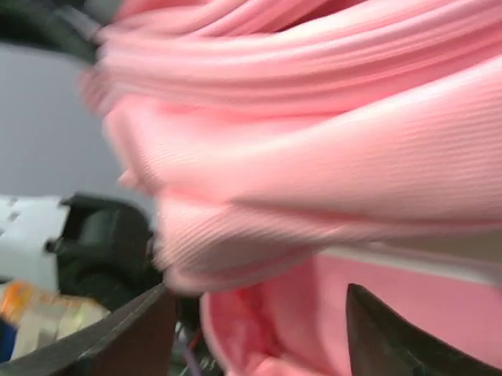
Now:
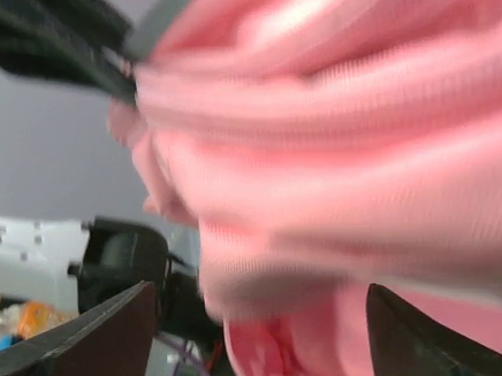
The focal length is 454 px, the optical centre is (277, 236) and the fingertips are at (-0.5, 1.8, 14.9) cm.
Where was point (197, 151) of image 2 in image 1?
[162, 114]
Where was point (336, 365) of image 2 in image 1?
[317, 342]
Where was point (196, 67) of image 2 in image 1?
[161, 25]
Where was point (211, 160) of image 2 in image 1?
[175, 123]
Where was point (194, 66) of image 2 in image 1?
[159, 24]
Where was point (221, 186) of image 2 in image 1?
[189, 151]
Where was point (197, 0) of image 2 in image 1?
out of view
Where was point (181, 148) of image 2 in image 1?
[147, 112]
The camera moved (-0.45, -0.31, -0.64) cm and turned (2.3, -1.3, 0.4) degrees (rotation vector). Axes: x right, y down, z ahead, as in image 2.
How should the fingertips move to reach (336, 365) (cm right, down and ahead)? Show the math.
Same point in image 1: (317, 342)
Lens distortion: small
Without the rotation = (317, 342) rotated by (-2.3, 1.3, -0.4) degrees = (329, 361)
Shift in x = 329 - 336 = -7 px, too small to triangulate
Depth by eye ~ 23.2 cm
Right of the camera = (x - centre x) * depth / focal length = (336 - 277) * 23.2 / 454 = 3.0 cm
Down from the camera = (y - centre y) * depth / focal length = (365 - 236) * 23.2 / 454 = 6.6 cm
From the fingertips = (right, down, depth) - fingertips = (3.0, 6.6, 23.2) - (-0.5, 1.8, 14.9) = (3.5, 4.8, 8.3) cm
If I closed now, would that point be between the fingertips? no
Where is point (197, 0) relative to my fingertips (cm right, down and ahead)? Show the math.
Same point in image 1: out of view, so can't triangulate
Depth by eye ~ 14.2 cm
Right of the camera = (x - centre x) * depth / focal length = (197 - 277) * 14.2 / 454 = -2.5 cm
Down from the camera = (y - centre y) * depth / focal length = (0 - 236) * 14.2 / 454 = -7.4 cm
From the fingertips = (right, down, depth) - fingertips = (-2.5, -7.4, 14.2) - (-0.5, 1.8, 14.9) = (-2.0, -9.2, -0.7) cm
If I closed now, would that point be between the fingertips? no
